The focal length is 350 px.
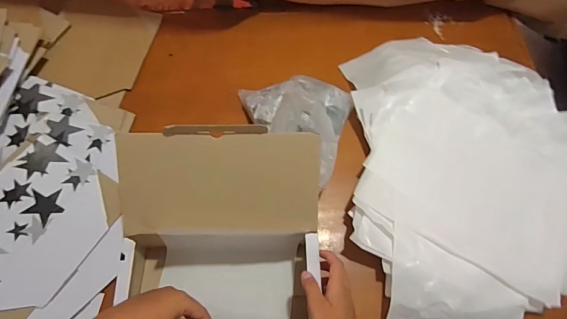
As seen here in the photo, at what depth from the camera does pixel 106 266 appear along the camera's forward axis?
57.2 centimetres

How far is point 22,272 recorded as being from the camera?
1.763 ft

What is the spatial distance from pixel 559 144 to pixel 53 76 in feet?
3.094

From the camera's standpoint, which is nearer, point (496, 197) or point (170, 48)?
point (496, 197)

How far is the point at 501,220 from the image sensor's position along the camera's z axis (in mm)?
608

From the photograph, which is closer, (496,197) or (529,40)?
(496,197)

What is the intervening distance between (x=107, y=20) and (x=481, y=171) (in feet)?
2.699

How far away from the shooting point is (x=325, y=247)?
602 mm

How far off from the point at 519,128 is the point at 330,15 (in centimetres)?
45.5

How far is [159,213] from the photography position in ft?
1.600

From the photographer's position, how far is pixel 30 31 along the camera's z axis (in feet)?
2.185

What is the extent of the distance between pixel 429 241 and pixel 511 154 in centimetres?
24.0

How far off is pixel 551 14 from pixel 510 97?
0.299m

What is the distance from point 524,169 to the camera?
25.05 inches

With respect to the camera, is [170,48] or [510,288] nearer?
[510,288]

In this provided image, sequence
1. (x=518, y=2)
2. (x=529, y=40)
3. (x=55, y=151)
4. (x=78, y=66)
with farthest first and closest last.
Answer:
(x=529, y=40) → (x=518, y=2) → (x=78, y=66) → (x=55, y=151)

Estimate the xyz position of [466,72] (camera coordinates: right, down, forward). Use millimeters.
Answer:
(351, -166, 689)

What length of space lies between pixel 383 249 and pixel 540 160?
1.126ft

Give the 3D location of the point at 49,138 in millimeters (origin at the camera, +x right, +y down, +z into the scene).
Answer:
(-400, -36, 600)

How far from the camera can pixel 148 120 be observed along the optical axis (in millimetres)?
687

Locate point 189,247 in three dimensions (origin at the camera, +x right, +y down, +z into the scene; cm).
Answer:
(-16.1, 15.2, 59.8)

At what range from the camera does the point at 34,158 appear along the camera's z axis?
581 mm

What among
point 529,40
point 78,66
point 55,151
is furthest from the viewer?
point 529,40
